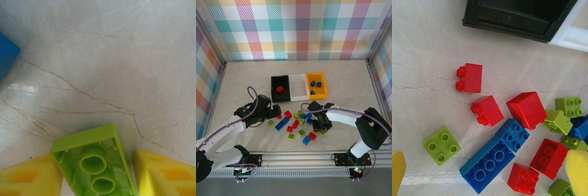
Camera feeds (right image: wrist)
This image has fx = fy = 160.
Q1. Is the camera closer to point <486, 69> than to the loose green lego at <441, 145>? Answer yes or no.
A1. No

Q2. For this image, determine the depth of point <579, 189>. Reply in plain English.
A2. The camera sees point <579, 189> at a depth of 8.3 centimetres.

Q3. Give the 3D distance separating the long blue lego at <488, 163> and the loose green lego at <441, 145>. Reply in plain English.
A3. The distance from the long blue lego at <488, 163> to the loose green lego at <441, 145> is 6.3 centimetres.

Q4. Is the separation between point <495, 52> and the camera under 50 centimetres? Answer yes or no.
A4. Yes

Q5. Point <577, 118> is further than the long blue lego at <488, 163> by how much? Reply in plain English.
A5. Compared with the long blue lego at <488, 163>, point <577, 118> is farther from the lens by 6.2 centimetres.

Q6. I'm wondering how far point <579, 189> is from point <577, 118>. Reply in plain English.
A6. Between point <577, 118> and point <579, 189>, the distance is 19.9 centimetres.

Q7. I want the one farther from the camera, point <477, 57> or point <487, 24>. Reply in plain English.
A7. From the camera's viewpoint, the farther of point <477, 57> and point <487, 24> is point <477, 57>.

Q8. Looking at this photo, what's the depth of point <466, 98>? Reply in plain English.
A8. In camera coordinates, point <466, 98> has a depth of 20.6 centimetres.

